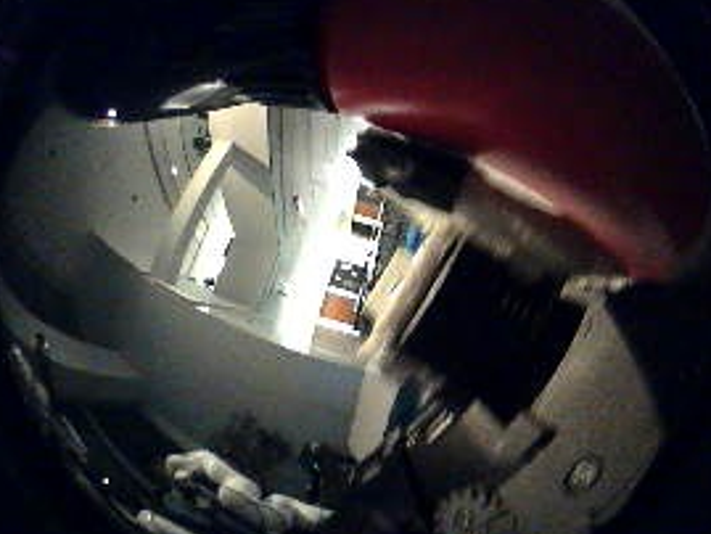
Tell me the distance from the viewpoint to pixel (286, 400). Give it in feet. 6 feet
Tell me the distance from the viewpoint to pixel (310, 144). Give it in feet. 13 feet
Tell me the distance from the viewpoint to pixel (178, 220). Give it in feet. 8 feet
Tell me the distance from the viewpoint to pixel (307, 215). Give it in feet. 17 feet
